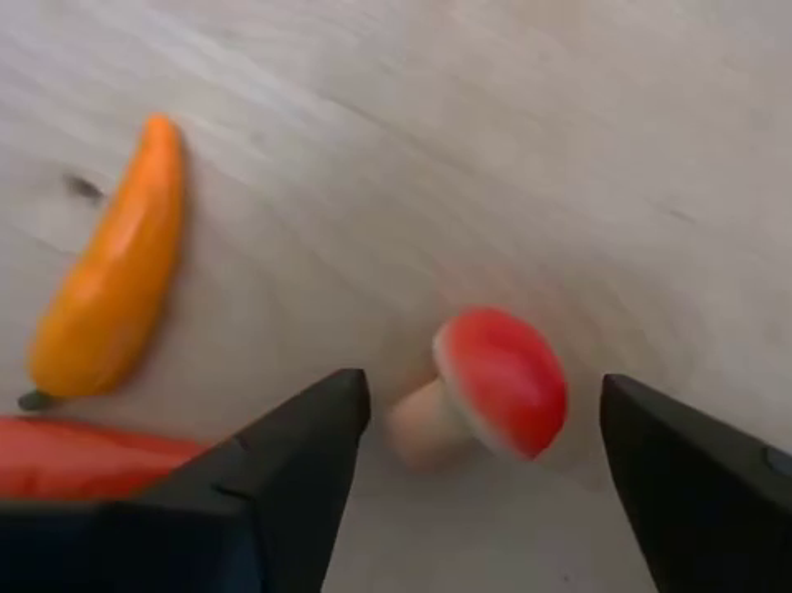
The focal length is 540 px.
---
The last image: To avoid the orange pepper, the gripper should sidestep right.
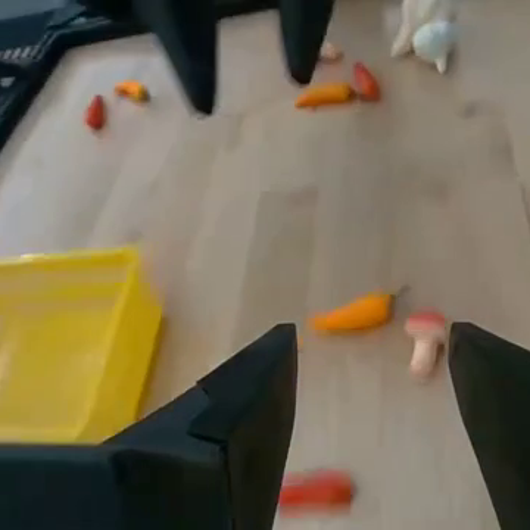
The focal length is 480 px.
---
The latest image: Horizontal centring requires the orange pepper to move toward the left.
